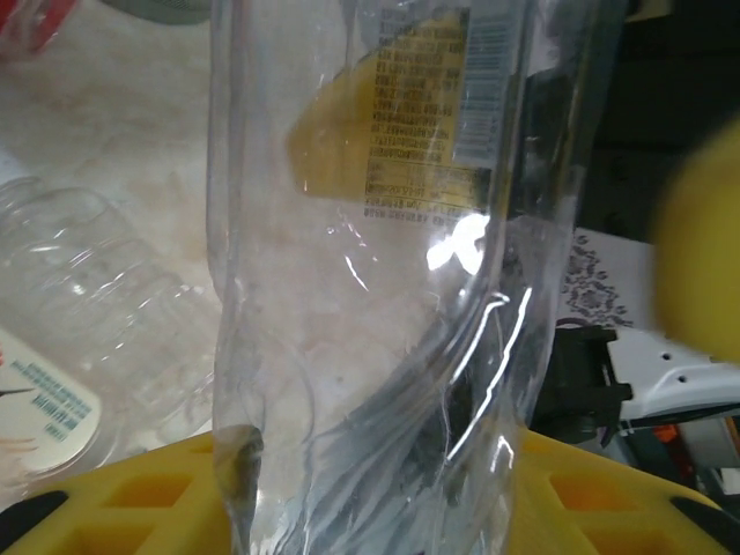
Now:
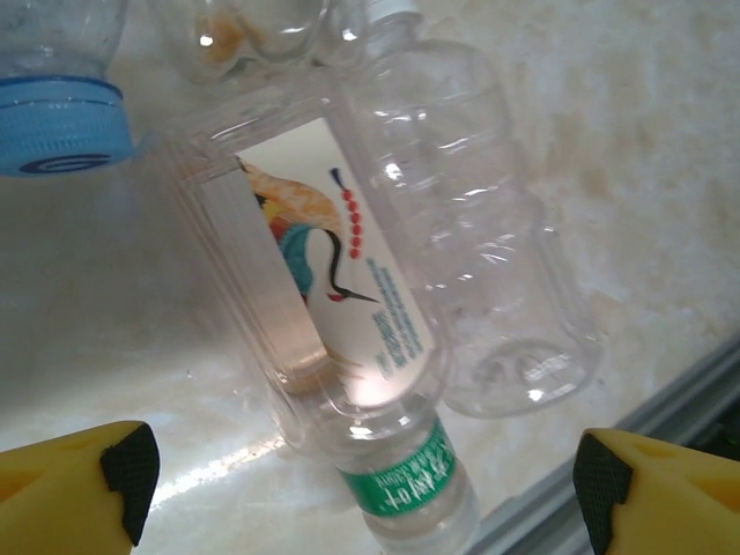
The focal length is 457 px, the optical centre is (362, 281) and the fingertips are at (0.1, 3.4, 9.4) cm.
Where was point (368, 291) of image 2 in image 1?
[20, 385]
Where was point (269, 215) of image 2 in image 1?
out of view
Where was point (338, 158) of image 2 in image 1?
out of view
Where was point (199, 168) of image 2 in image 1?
out of view
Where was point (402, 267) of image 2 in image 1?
[52, 359]
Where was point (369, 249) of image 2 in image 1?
[10, 356]
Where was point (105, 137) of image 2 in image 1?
out of view
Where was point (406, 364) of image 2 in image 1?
[77, 424]
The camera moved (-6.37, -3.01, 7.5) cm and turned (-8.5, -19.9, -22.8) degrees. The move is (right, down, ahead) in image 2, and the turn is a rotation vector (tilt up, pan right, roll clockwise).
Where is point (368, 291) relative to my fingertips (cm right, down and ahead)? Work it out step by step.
Same point in image 1: (20, 385)
Lens distortion: small
Corrected for the turn = (20, 385) rotated by (8.5, 19.9, 22.8) degrees = (222, 217)
Disparity in x = 222 − 368 = -146 px
Pixels from centre = 222 − 362 = -140 px
Depth = (focal length × move right − pixels from centre × move ahead) / disparity = (457 × (-6.37) − (-140) × 7.5) / (-146) = (-2911.09 − (-1050)) / (-146) = -1861.09 / (-146) = 12.7 cm
Right of the camera = (x − centre x) × depth / focal length = (368 − 362) × 12.7 / 457 = 0.2 cm
Down from the camera = (y − centre y) × depth / focal length = (291 − 281) × 12.7 / 457 = 0.3 cm
From the fingertips = (right, down, depth) − fingertips = (0.2, 0.3, 12.7) − (0.1, 3.4, 9.4) = (0.1, -3.1, 3.3) cm
Is that point where the fingertips would close? no
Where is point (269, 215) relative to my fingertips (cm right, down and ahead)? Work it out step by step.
Same point in image 1: out of view, so can't triangulate
Estimated depth ≈ 10.8 cm
Right of the camera = (x − centre x) × depth / focal length = (269 − 362) × 10.8 / 457 = -2.2 cm
Down from the camera = (y − centre y) × depth / focal length = (215 − 281) × 10.8 / 457 = -1.6 cm
From the fingertips = (right, down, depth) − fingertips = (-2.2, -1.6, 10.8) − (0.1, 3.4, 9.4) = (-2.3, -5.0, 1.4) cm
Is that point where the fingertips would close? no
